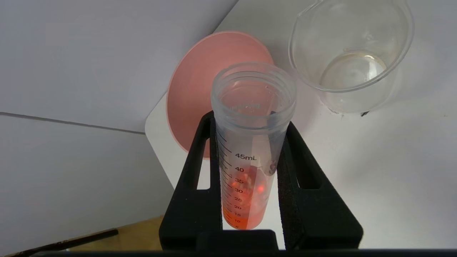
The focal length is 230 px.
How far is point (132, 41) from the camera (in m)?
0.308
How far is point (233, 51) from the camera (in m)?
0.287
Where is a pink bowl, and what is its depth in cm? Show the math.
Position in the image: (227, 48)
Edges: (168, 122), (251, 36)
Size in pixels = √((251 - 168)² + (122 - 36)²) = 120 px
Real size ≈ 14.4 cm
Depth = focal length × real size / size in pixels = 230 × 14.4 / 120 = 27.6 cm
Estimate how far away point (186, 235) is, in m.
0.064
